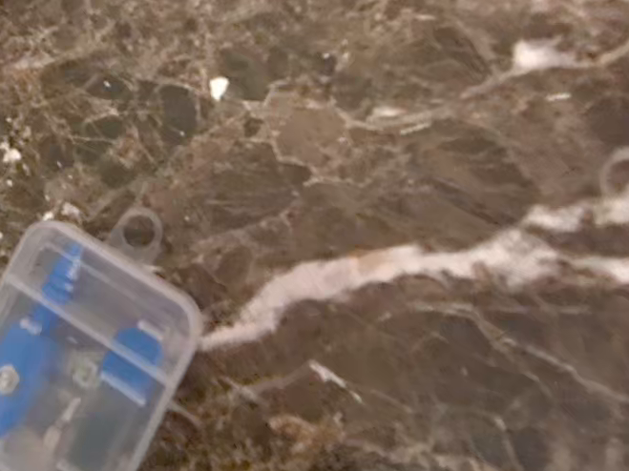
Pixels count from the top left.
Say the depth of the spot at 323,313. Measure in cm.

approximately 15.0 centimetres

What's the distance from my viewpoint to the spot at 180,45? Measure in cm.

approximately 14.7 centimetres

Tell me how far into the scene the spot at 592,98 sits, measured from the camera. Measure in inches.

approximately 6.3 inches

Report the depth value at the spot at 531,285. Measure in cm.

approximately 15.6 centimetres

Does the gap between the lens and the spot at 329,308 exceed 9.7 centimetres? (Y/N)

Y

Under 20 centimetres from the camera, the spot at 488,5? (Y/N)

Y

